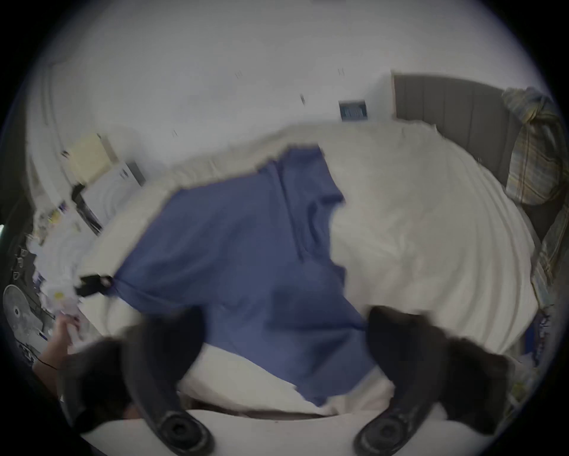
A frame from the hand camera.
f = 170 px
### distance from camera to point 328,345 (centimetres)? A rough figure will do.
Estimated at 15 cm.

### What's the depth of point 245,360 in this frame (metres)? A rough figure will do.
Roughly 0.17 m from the viewpoint.

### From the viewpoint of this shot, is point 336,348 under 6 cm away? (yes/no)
No

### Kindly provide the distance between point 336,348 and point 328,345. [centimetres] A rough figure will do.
Roughly 1 cm in a straight line.

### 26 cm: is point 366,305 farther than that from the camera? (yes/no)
No

